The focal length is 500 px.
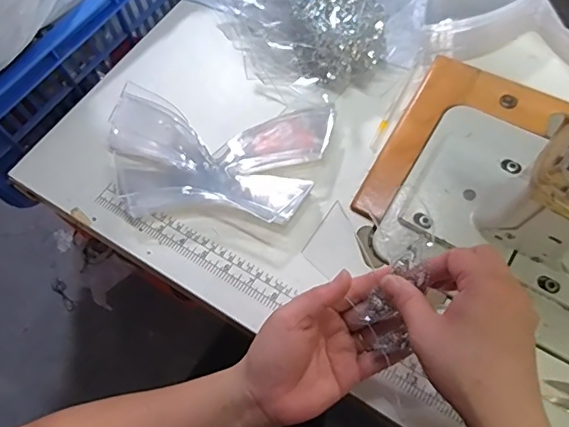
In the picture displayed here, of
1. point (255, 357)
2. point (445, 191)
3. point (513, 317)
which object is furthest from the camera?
point (445, 191)

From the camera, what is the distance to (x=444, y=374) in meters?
0.282

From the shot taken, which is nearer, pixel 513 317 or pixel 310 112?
pixel 513 317

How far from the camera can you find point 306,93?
1.745ft

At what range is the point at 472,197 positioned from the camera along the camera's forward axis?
1.469 ft

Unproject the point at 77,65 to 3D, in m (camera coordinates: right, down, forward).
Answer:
(-0.243, -0.173, 0.584)

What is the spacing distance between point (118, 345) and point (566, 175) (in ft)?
3.650

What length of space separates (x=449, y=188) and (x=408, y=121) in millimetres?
84

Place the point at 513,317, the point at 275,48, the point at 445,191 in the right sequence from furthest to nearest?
the point at 275,48, the point at 445,191, the point at 513,317

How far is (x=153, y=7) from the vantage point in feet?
2.058

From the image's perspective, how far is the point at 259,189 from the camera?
471 millimetres

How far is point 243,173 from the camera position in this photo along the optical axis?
47.1 cm

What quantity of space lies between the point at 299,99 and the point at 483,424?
367 millimetres

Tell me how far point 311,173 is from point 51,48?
30.1cm

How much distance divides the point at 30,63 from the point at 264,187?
0.899ft

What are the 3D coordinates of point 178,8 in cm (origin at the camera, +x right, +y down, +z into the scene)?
(-13.0, -25.2, 61.1)

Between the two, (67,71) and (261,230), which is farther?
(67,71)

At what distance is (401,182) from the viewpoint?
18.57 inches

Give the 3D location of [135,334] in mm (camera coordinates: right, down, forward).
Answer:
(-358, 289, 1197)

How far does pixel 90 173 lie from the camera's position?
49.8 cm

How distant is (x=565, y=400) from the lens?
15.27 inches

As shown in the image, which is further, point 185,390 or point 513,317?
point 185,390

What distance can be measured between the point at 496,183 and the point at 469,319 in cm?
20.1
